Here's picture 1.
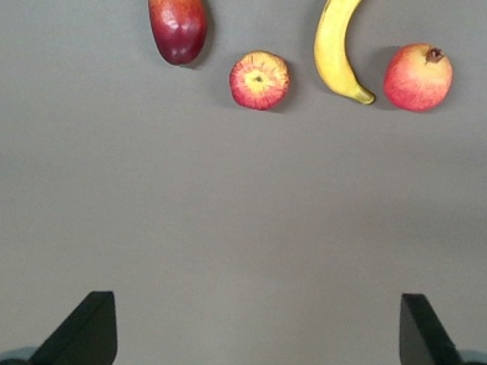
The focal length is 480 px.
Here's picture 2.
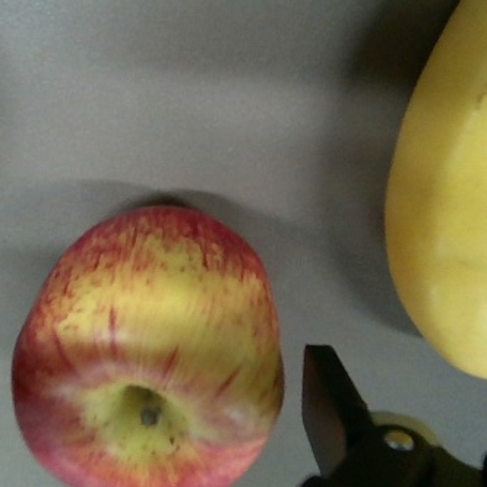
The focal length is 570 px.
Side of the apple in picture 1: right.
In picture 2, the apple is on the left.
